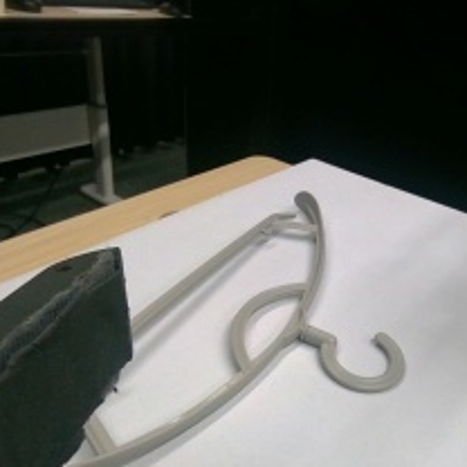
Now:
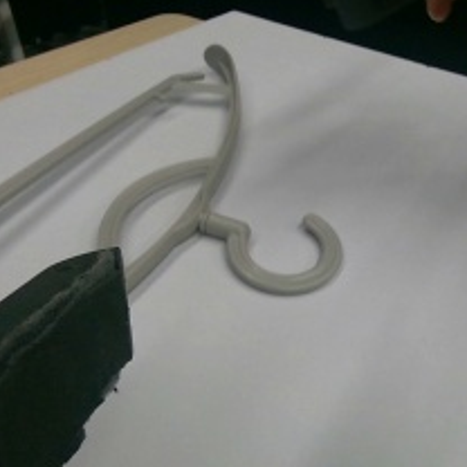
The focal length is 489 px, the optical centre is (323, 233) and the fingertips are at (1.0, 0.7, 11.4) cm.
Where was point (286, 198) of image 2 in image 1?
[362, 319]
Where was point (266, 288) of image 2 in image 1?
[348, 385]
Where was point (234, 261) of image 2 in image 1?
[326, 363]
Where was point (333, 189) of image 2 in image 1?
[399, 315]
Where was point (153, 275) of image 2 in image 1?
[266, 370]
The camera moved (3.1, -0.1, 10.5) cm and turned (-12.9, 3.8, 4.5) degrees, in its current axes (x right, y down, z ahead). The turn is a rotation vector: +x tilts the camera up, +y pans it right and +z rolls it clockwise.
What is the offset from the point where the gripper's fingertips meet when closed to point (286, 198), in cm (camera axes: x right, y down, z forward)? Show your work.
Same point in image 1: (362, 319)
Lens distortion: small
Corrected for the turn = (362, 319) rotated by (12.9, -3.8, -4.5) degrees = (331, 206)
Disparity in x = 331 − 286 = 45 px
Pixels from centre = 331 − 323 = 8 px
Depth = (focal length × move right − pixels from centre × move ahead) ÷ disparity = (489 × 3.1 − 8 × 10.5) ÷ 45 = (1515.9 − 84) ÷ 45 = 1431.9 ÷ 45 = 31.8 cm
Right of the camera = (x − centre x) × depth ÷ focal length = (286 − 323) × 31.8 ÷ 489 = -2.4 cm
Down from the camera = (y − centre y) × depth ÷ focal length = (198 − 233) × 31.8 ÷ 489 = -2.3 cm
Offset = (right, down, depth) − fingertips = (-2.4, -2.3, 31.8) − (1.0, 0.7, 11.4) = (-3.4, -3.0, 20.4) cm
Between the fingers? no
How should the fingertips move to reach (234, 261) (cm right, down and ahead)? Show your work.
Same point in image 1: (326, 363)
Lens distortion: small
Corrected for the turn = (326, 363) rotated by (12.9, -3.8, -4.5) degrees = (299, 251)
Disparity in x = 299 − 234 = 65 px
Pixels from centre = 299 − 323 = -24 px
Depth = (focal length × move right − pixels from centre × move ahead) ÷ disparity = (489 × 3.1 − (-24) × 10.5) ÷ 65 = (1515.9 − (-252)) ÷ 65 = 1767.9 ÷ 65 = 27.2 cm
Right of the camera = (x − centre x) × depth ÷ focal length = (234 − 323) × 27.2 ÷ 489 = -5.0 cm
Down from the camera = (y − centre y) × depth ÷ focal length = (261 − 233) × 27.2 ÷ 489 = 1.6 cm
Offset = (right, down, depth) − fingertips = (-5.0, 1.6, 27.2) − (1.0, 0.7, 11.4) = (-6.0, 0.9, 15.8) cm
Between the fingers? no
